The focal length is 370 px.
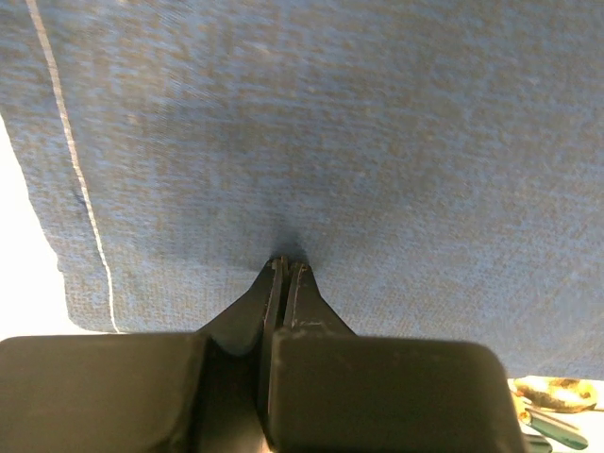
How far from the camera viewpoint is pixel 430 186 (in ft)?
0.39

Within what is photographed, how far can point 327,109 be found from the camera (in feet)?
0.33

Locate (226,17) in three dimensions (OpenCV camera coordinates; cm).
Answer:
(-1.8, -5.0, 8.6)

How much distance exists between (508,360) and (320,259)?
0.423ft

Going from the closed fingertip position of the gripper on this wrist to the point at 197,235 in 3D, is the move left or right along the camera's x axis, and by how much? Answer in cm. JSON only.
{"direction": "left", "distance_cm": 3.1}

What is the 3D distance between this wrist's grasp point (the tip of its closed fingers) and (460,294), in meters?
0.07

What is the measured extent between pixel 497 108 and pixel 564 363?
168 millimetres

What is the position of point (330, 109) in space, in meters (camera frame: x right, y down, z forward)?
(0.008, -0.033, 0.102)

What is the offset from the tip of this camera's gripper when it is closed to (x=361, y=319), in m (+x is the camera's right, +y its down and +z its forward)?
(0.033, 0.024, 0.019)

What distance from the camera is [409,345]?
3.3 centimetres

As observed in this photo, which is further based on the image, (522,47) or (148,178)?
(148,178)

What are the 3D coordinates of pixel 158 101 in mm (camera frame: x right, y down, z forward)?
(-39, -34, 99)

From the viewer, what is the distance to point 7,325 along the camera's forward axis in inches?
6.95

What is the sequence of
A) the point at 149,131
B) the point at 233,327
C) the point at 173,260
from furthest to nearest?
the point at 173,260 → the point at 149,131 → the point at 233,327

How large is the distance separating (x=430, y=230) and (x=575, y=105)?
5.5 cm

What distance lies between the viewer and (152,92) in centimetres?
9.7

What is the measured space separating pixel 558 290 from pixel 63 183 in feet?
0.63

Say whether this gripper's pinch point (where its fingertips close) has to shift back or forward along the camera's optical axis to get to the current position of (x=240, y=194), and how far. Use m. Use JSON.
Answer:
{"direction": "back", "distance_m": 0.029}

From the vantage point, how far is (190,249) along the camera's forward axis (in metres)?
0.14

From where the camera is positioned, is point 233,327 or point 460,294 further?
point 460,294

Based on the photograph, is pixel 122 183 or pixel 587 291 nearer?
pixel 122 183

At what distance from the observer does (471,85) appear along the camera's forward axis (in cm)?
9.8

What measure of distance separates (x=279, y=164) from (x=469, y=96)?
0.06m

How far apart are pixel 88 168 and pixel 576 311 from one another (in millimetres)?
206

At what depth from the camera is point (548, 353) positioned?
0.626 ft

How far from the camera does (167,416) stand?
0.110ft

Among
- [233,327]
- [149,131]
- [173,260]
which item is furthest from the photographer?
[173,260]
